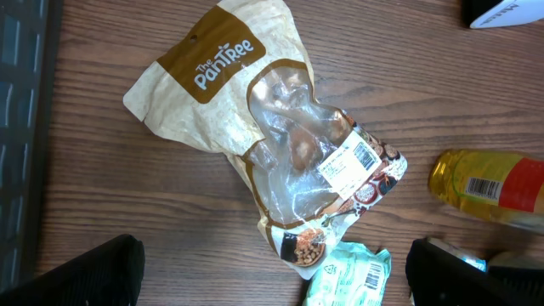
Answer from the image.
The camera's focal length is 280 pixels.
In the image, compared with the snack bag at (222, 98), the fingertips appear lower.
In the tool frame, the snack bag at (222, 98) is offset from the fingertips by 3.6 centimetres left, 2.0 centimetres up and 12.6 centimetres forward.
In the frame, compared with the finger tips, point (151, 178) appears higher.
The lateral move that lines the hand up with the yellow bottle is 18.0 centimetres right.
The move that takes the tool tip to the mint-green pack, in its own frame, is 7.3 centimetres right, 14.7 centimetres down and 11.0 centimetres forward.
